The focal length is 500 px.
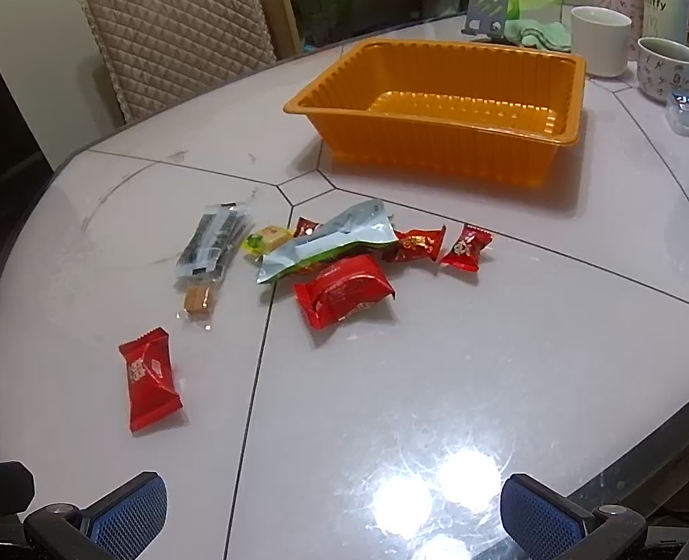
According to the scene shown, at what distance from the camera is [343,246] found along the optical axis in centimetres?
37.9

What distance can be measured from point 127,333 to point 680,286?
44.9 cm

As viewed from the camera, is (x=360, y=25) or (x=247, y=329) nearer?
(x=247, y=329)

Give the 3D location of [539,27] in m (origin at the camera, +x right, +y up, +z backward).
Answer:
(0.293, 0.392, -0.674)

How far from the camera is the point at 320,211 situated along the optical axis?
465mm

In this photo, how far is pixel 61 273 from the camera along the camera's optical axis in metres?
0.484

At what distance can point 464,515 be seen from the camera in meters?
0.255

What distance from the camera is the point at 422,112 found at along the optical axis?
0.569 metres

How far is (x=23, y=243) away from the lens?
54.9 centimetres

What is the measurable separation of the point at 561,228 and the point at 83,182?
58.0cm

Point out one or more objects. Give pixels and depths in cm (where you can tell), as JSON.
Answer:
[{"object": "empty orange tray", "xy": [443, 152], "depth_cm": 45.9}, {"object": "dark seaweed pack", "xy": [212, 243], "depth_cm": 42.0}, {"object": "table", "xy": [472, 375], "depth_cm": 32.0}, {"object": "small clear-wrapped caramel", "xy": [199, 300]}, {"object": "silver pouch", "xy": [330, 241], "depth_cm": 39.1}, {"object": "red packet", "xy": [152, 379], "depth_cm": 32.3}]

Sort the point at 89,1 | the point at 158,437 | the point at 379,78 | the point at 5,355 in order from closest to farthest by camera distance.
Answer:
the point at 158,437
the point at 5,355
the point at 379,78
the point at 89,1

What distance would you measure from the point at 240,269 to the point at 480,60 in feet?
1.215

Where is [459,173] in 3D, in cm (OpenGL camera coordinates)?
(10.9, 10.3, -47.4)

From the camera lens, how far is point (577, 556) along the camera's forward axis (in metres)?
0.067

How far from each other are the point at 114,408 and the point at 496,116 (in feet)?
1.590

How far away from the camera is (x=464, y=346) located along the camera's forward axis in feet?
1.102

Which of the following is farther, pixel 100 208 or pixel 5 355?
pixel 100 208
